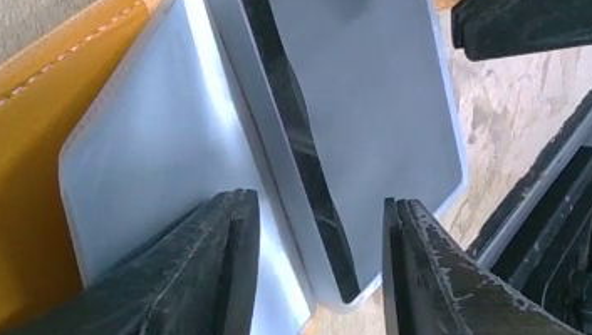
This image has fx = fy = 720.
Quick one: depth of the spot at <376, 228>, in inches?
About 6.9 inches
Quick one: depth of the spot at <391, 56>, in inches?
About 6.4 inches
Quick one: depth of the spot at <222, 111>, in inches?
About 5.6 inches
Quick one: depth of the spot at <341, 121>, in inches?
About 6.2 inches
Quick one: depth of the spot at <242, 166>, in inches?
About 5.9 inches
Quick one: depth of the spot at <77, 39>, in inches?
About 4.8 inches
